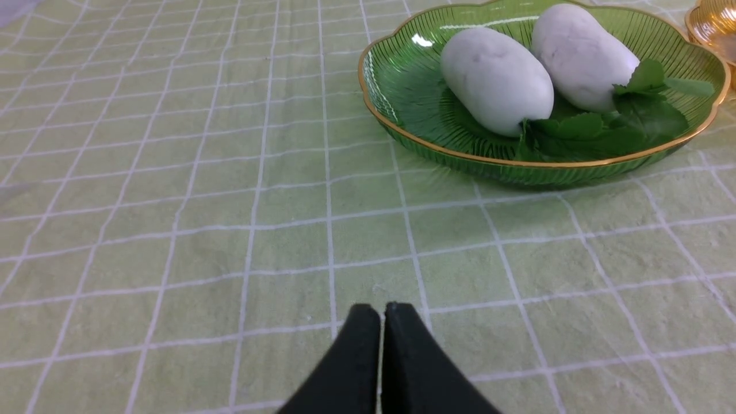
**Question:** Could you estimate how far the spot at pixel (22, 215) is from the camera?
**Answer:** 35.0cm.

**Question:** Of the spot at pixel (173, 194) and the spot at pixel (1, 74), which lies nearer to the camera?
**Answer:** The spot at pixel (173, 194).

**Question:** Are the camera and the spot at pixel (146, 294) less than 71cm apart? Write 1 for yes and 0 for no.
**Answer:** 1

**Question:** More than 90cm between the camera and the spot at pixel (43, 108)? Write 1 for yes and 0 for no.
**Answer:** 0

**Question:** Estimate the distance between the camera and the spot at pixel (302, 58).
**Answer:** 50.0cm.

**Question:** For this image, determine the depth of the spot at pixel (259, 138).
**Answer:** 40.2cm.

